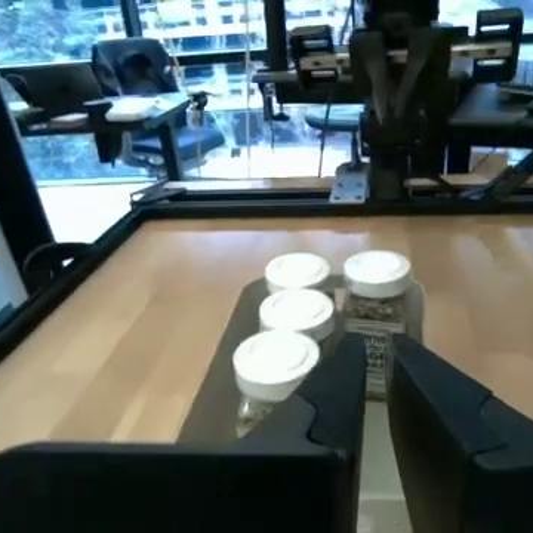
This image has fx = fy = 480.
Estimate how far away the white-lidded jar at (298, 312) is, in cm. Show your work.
Physical size ≈ 4.7 cm
Edges: (262, 302), (334, 322)
Size in the image = √((334 - 262)² + (322 - 302)²) = 75 px
Distance = focal length · physical size / size in the image = 480 · 4.7 / 75 = 30.1 cm
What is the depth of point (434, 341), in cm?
42.8
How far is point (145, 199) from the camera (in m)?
0.742
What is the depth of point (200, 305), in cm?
50.4
